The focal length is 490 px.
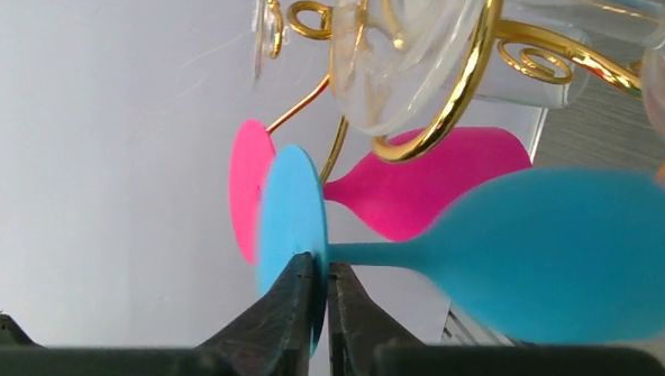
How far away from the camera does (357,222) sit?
62.6 centimetres

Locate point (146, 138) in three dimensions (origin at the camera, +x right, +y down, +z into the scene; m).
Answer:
(-0.203, -0.053, 0.531)

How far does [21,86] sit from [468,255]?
50.6cm

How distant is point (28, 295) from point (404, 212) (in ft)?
1.648

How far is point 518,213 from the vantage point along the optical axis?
139mm

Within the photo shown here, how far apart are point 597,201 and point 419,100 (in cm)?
7.5

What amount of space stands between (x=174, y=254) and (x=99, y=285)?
0.095m

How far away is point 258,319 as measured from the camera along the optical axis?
0.093 metres

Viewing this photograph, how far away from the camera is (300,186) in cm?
15.2

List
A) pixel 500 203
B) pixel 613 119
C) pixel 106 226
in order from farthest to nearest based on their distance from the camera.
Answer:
pixel 106 226
pixel 613 119
pixel 500 203

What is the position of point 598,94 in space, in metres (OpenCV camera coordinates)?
(0.262, -0.092, 0.483)

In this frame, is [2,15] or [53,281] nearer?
[2,15]

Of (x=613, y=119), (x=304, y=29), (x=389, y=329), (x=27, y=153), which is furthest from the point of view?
(x=27, y=153)

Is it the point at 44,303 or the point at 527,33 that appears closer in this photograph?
the point at 527,33

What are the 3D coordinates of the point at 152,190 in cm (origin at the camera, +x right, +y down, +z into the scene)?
(-20.5, 0.3, 55.0)

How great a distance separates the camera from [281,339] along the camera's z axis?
0.271 ft

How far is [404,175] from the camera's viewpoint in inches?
10.33

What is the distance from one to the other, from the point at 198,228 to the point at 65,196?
147 millimetres

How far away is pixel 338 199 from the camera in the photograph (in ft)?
0.887

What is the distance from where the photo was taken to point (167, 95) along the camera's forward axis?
0.523 m

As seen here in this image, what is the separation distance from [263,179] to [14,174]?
40.6 cm

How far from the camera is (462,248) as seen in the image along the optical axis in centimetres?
14.1

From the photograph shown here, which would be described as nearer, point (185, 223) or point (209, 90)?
point (209, 90)
